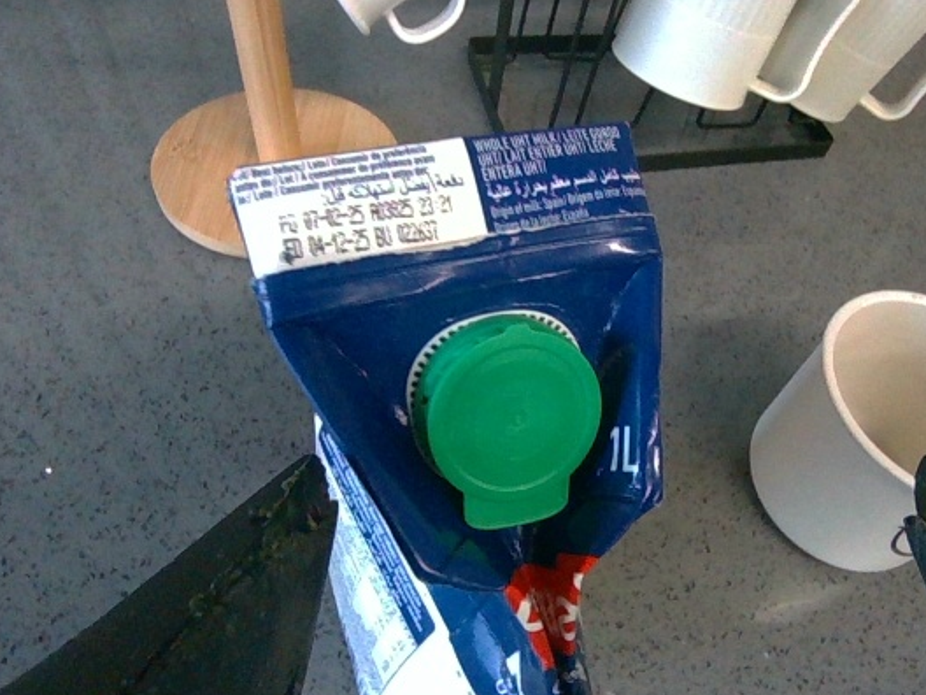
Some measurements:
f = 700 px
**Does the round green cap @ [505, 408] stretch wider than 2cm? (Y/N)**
Y.

